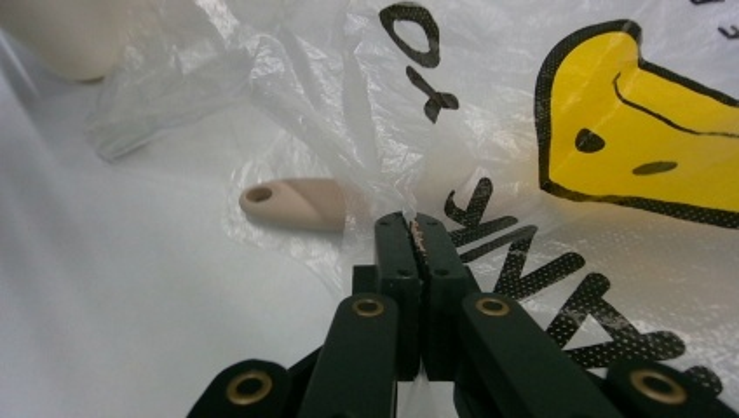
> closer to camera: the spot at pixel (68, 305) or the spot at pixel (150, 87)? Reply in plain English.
Of the two, the spot at pixel (68, 305) and the spot at pixel (150, 87), the one nearest the camera is the spot at pixel (68, 305).
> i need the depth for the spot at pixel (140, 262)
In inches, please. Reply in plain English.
Along the camera's viewing axis, the spot at pixel (140, 262) is 6.7 inches out.
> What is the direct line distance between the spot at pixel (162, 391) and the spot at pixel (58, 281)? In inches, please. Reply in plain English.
As the crow flies, the spot at pixel (162, 391) to the spot at pixel (58, 281) is 3.1 inches.
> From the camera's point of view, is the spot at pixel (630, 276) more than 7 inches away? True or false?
false
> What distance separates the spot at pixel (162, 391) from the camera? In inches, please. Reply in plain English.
The spot at pixel (162, 391) is at a depth of 5.6 inches.
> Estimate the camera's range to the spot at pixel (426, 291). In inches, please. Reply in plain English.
Seen from the camera, the spot at pixel (426, 291) lies at a depth of 3.0 inches.
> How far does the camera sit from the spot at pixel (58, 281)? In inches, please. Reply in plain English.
Looking through the camera, the spot at pixel (58, 281) is about 6.7 inches away.
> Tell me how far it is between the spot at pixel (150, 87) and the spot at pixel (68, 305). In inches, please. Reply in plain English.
As the crow flies, the spot at pixel (150, 87) to the spot at pixel (68, 305) is 5.1 inches.
